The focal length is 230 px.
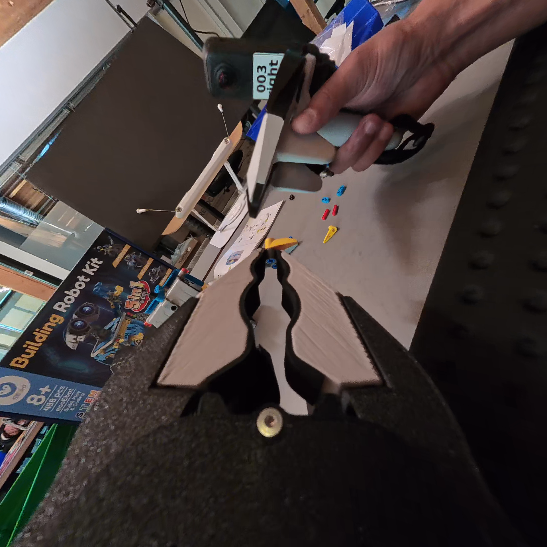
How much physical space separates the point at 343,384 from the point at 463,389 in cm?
8.6

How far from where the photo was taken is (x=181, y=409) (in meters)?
0.057

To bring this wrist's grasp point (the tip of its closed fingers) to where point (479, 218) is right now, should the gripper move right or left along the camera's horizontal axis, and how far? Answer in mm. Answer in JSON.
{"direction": "right", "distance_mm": 128}

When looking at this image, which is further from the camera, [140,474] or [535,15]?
[535,15]

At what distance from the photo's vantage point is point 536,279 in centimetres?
10.9

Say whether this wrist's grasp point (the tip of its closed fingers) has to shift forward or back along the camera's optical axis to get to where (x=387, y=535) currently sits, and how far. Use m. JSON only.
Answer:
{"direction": "back", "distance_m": 0.115}

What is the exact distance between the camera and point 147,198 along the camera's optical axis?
50.8 cm

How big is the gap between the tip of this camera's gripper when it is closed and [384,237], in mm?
124

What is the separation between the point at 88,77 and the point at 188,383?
15.252 feet

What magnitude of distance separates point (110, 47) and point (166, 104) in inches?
168.81

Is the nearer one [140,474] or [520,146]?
[140,474]

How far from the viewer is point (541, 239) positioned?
11.5cm

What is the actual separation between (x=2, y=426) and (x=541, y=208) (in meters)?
2.900

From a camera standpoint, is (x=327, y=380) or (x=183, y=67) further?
(x=183, y=67)

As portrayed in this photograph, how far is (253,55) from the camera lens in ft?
0.693

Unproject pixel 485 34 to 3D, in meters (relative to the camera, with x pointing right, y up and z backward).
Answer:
(0.163, 0.183, -0.176)

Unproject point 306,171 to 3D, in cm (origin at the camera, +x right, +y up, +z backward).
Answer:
(3.0, 9.3, -20.9)

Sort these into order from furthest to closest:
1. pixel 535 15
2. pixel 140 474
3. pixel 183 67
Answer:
1. pixel 183 67
2. pixel 535 15
3. pixel 140 474

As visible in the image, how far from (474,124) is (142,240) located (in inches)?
22.25

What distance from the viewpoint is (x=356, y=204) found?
10.81 inches

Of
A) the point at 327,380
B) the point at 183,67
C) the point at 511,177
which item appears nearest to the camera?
the point at 327,380

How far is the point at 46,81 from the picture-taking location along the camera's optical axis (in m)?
2.842

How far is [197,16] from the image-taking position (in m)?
3.737

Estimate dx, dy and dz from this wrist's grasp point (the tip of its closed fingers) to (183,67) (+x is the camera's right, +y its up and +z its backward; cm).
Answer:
(-20.2, 44.8, -36.4)

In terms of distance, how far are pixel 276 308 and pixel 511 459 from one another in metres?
0.218

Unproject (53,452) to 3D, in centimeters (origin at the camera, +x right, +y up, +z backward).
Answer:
(-34.3, -27.9, -35.7)

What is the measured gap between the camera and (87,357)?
1.344ft
